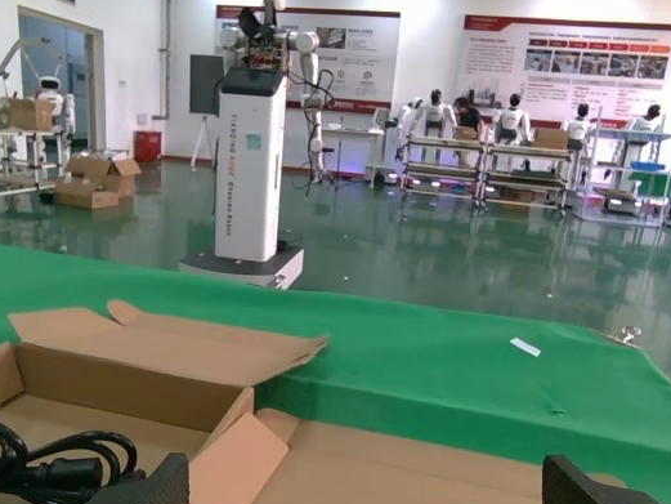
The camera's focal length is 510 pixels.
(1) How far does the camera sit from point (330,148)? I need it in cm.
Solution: Maybe 613.6 centimetres.
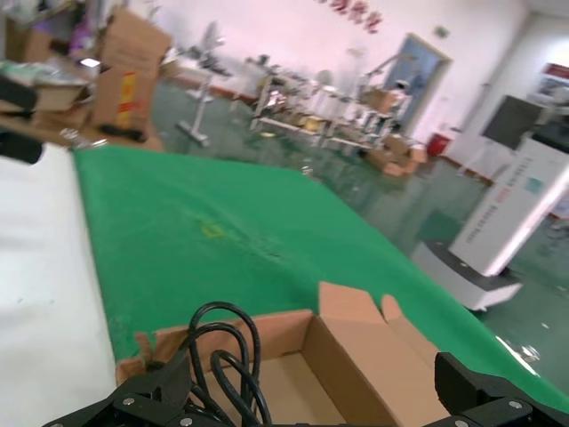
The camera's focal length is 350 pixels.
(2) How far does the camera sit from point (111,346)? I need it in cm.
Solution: Maybe 32.6 centimetres.
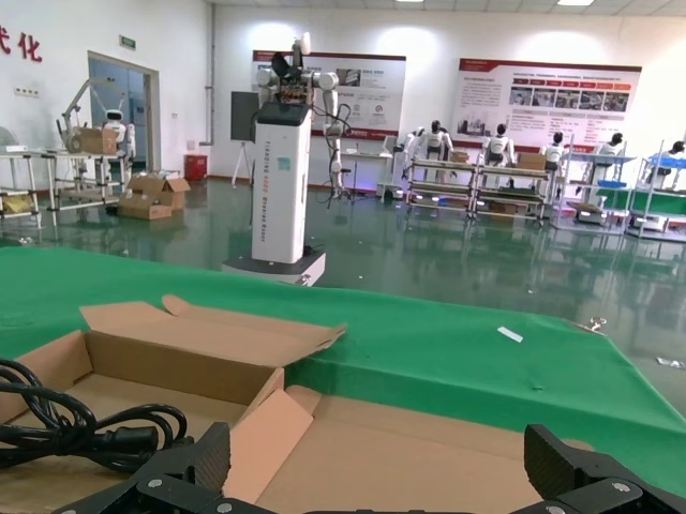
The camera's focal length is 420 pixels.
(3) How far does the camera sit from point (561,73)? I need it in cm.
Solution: Maybe 586.5 centimetres.
